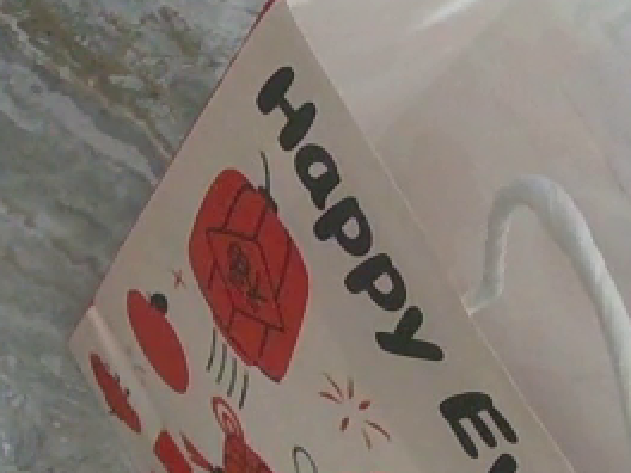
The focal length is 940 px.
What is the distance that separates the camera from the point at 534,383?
1.059 ft

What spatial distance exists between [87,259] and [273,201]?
0.760 ft

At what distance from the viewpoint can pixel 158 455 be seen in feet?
1.204

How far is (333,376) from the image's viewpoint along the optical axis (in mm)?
222

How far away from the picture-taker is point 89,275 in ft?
1.388

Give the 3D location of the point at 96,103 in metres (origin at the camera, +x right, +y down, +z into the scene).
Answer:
(-0.102, -0.062, 0.454)

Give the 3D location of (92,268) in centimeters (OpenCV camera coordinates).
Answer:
(-9.7, 1.5, 42.4)

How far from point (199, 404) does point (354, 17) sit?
145 mm

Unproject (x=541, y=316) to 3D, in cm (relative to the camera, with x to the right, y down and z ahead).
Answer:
(7.7, 2.7, 31.5)

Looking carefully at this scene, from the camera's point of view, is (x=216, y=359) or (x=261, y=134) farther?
(x=216, y=359)

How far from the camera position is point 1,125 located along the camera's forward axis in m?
0.432

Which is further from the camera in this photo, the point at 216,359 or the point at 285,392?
the point at 216,359

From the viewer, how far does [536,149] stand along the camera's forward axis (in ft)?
0.910

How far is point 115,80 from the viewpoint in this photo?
46.3cm

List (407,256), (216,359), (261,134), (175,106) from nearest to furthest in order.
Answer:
(407,256) → (261,134) → (216,359) → (175,106)

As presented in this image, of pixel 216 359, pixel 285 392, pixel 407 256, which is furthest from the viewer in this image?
pixel 216 359

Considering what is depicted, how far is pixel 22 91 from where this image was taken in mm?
442

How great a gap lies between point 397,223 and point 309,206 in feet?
0.093

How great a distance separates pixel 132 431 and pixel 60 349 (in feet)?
0.165

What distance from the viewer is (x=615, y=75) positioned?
0.254 metres

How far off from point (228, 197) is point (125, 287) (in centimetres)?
10.0

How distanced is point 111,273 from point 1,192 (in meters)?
0.122
